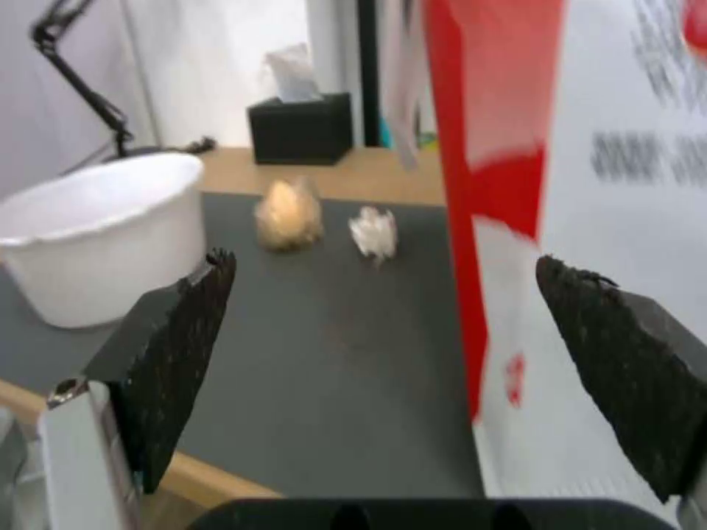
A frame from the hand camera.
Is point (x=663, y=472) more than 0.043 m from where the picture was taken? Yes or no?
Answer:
Yes.
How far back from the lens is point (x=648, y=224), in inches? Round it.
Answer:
Somewhere near 5 in.
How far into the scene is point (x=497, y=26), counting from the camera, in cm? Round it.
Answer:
It's roughly 15 cm from the lens.
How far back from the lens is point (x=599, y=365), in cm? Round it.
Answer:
9 cm from the camera.
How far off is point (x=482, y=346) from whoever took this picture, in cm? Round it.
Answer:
20 cm or so.
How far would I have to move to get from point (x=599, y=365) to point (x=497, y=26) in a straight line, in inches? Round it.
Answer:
About 4 in.
